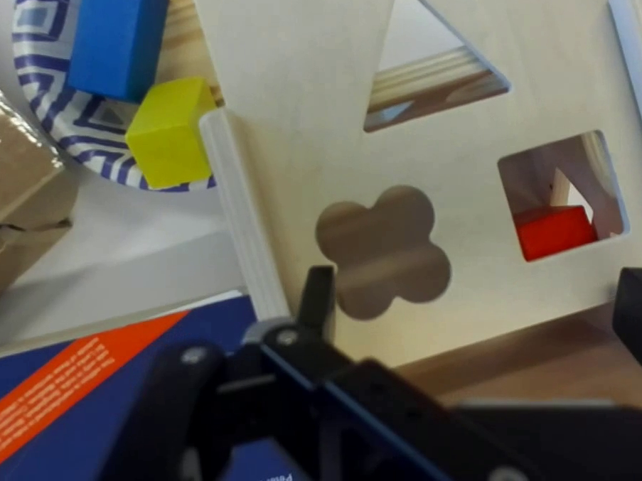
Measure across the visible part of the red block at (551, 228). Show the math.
Physical span: about 2.4 cm
Edge pixels: (518, 239), (587, 218)
Span in pixels = sqrt((587 - 518)^2 + (239 - 218)^2) = 72 px
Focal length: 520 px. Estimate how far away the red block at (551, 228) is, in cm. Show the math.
Distance from the camera = focal length * physical span / span in pixels = 520 * 2.4 / 72 = 17.3 cm
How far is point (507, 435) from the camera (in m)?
0.089
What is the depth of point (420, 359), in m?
0.173
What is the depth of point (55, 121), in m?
0.248
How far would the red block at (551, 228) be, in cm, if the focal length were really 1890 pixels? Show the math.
Distance from the camera = focal length * physical span / span in pixels = 1890 * 2.4 / 72 = 63.0 cm
